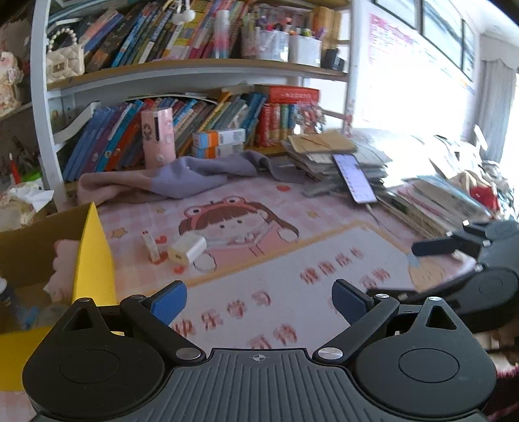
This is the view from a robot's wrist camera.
- If I poke the yellow box located at (93, 256) on its right side, will it slide toward the centre of the photo?
(A) no (B) yes
- A
- Does dragging the yellow box located at (93, 256) rightward take it away from the middle of the image?
(A) yes (B) no
- B
